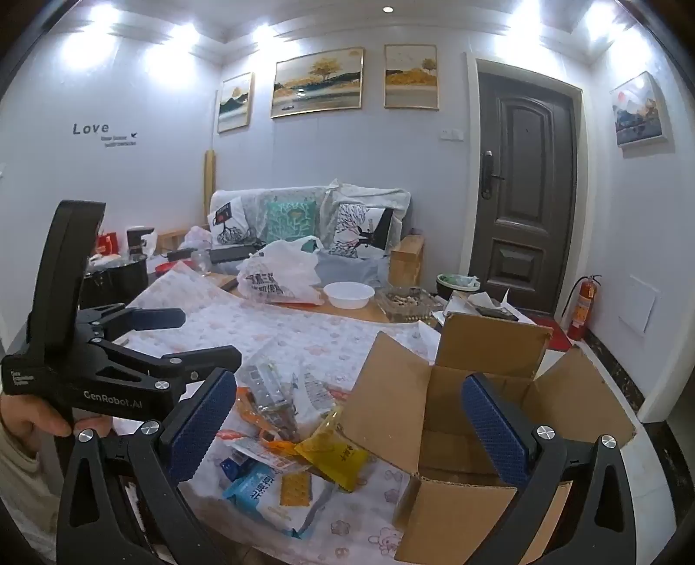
How much further from the camera does the spot at (358, 122) appear to be than the spot at (242, 336)?
=> About 113cm
Which has more distance from the camera: the spot at (570, 255) or the box at pixel (447, 413)?
=> The spot at (570, 255)
Depth reading at the spot at (400, 468)?
=> About 16cm
Depth of the spot at (123, 209) from the viewer?
=> About 140cm
Give me the depth of the spot at (407, 154).
=> About 166cm
How much distance lies between the box at pixel (447, 413) and the spot at (570, 255), point to point?
=> About 217cm
Need depth of the spot at (444, 157) from the camera.
=> About 159cm
